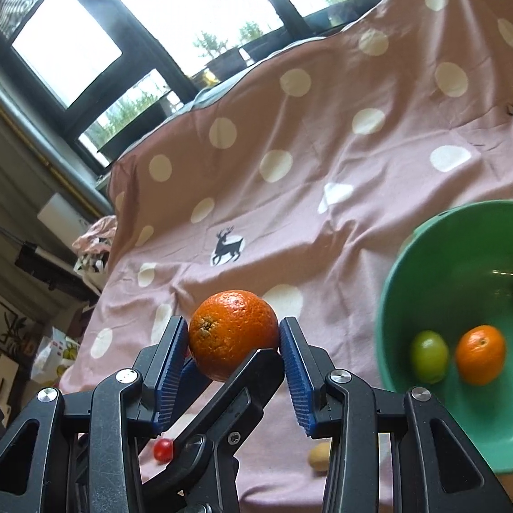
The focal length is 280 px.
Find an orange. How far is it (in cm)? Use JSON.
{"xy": [233, 333], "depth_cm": 10.2}
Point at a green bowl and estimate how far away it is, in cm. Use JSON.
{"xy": [407, 259], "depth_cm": 18.4}
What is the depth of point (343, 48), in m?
0.43
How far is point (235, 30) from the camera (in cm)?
95.4
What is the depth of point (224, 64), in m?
1.07
